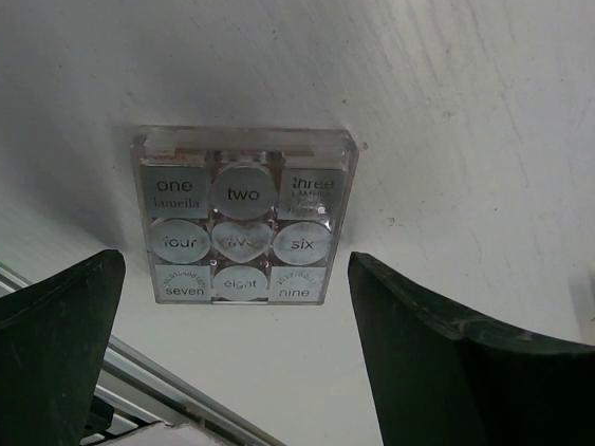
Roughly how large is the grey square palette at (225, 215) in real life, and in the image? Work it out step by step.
True size: about 6.4 cm
Edge pixels: (142, 214), (342, 217)
Size in pixels = sqrt((342 - 142)^2 + (217 - 214)^2) = 200 px
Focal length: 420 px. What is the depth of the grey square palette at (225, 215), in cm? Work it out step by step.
Distance from the camera = focal length * true size / size in pixels = 420 * 6.4 / 200 = 13.4 cm
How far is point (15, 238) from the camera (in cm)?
15.4
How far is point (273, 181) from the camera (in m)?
0.124
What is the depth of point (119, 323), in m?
0.188
